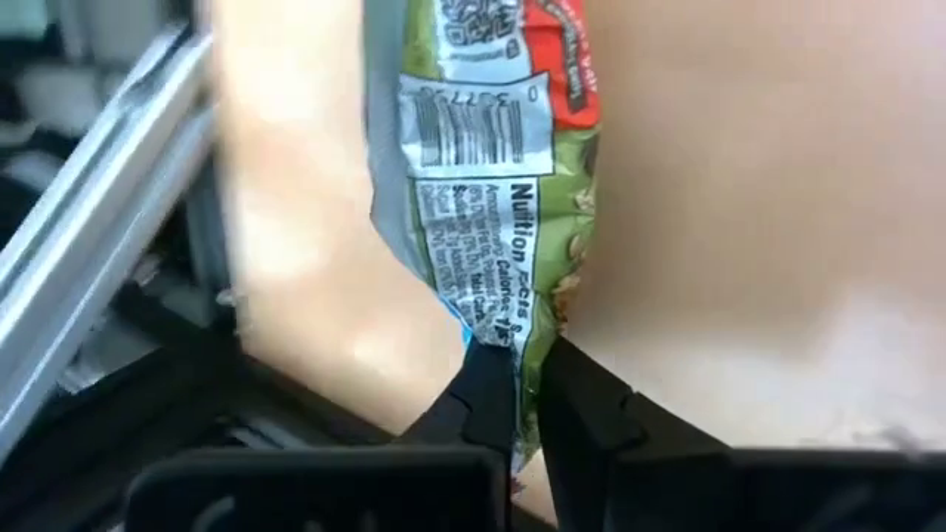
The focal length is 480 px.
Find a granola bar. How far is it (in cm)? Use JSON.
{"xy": [495, 178], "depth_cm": 8.0}
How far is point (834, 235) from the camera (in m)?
0.08
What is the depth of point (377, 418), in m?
0.17
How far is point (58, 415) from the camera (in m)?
0.14
